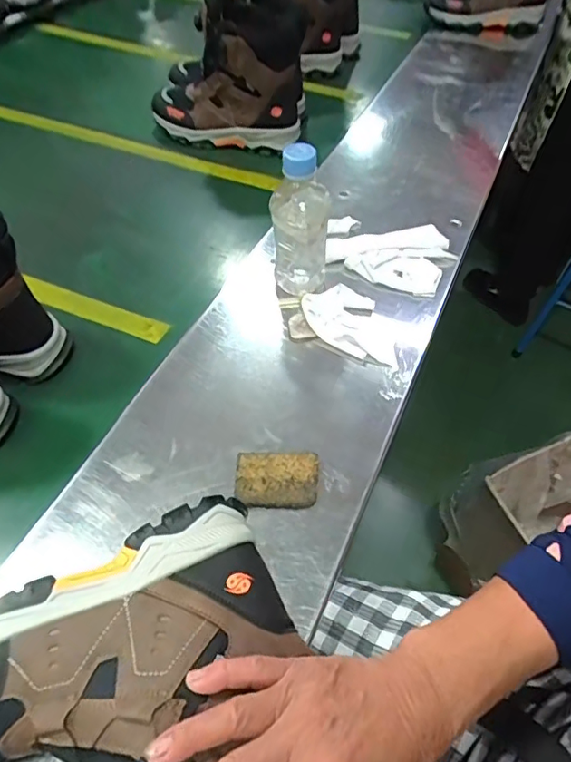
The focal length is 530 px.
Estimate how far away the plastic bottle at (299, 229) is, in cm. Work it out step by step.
Endpoints: (299, 142), (299, 297)
Actual size ≈ 16.2 cm
Size in pixels = 297 - 142 = 155 px
Depth = focal length × actual size / size in pixels = 530 × 16.2 / 155 = 55.4 cm
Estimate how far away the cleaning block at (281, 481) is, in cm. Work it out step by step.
Endpoints: (234, 480), (319, 480)
Actual size ≈ 7.3 cm
Size in pixels = 319 - 234 = 85 px
Depth = focal length × actual size / size in pixels = 530 × 7.3 / 85 = 45.5 cm
